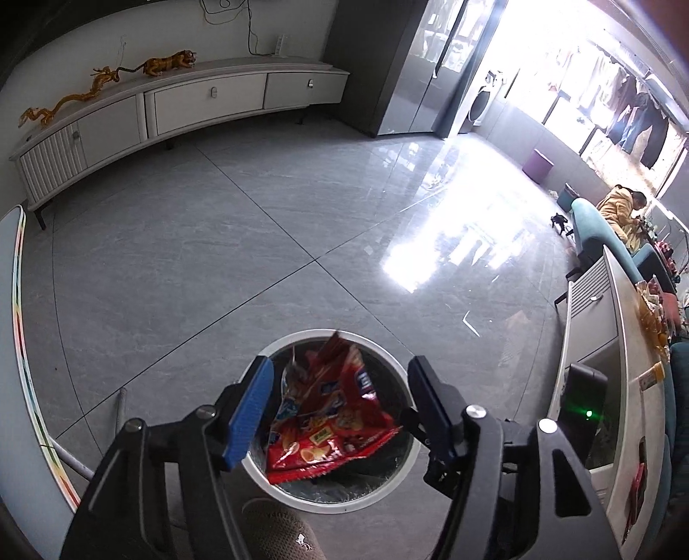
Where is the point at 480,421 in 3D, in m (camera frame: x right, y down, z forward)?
(0.045, 0.042, 0.068)

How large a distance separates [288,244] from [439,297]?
526mm

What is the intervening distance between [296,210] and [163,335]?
0.611m

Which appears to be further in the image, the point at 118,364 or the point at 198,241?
the point at 198,241

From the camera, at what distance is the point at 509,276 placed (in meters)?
1.051

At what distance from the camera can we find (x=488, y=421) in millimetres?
67

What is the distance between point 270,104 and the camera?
1112mm

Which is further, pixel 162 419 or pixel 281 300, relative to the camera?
pixel 281 300

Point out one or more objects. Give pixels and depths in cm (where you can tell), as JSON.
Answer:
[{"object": "floor", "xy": [215, 241], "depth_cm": 74.3}, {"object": "snack bag", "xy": [327, 413]}]

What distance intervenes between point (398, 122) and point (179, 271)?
1603mm

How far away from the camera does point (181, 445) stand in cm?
5.8

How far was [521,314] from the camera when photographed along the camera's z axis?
36.67 inches

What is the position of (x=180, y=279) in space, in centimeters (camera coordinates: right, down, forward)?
(-44.4, -2.9, 63.8)

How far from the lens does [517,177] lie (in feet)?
7.321

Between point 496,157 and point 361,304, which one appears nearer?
point 361,304

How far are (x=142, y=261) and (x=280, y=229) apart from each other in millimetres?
462

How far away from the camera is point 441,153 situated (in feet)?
5.672

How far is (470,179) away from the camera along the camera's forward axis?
1.588m
